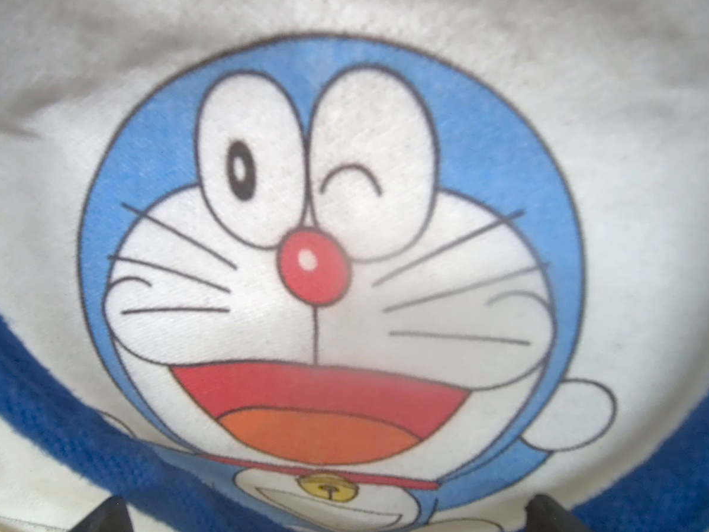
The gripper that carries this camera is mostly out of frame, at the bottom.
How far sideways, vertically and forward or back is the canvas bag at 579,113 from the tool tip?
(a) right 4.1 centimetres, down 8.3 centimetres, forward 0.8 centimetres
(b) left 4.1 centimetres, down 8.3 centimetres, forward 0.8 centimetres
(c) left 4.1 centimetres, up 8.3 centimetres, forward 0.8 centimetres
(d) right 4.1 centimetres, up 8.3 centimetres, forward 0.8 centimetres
(d)
